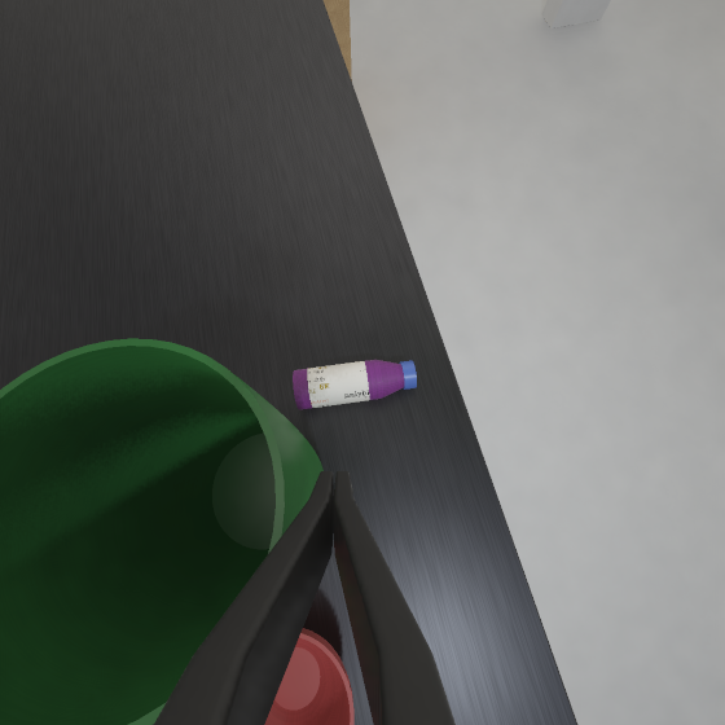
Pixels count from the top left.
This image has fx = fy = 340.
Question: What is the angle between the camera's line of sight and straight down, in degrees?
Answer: About 18 degrees.

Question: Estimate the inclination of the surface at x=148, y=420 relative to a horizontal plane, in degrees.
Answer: About 88 degrees.

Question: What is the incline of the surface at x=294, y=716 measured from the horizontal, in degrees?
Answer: About 43 degrees.

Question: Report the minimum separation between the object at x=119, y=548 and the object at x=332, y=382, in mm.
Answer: About 23mm.

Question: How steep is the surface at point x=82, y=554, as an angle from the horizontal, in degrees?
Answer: About 88 degrees.

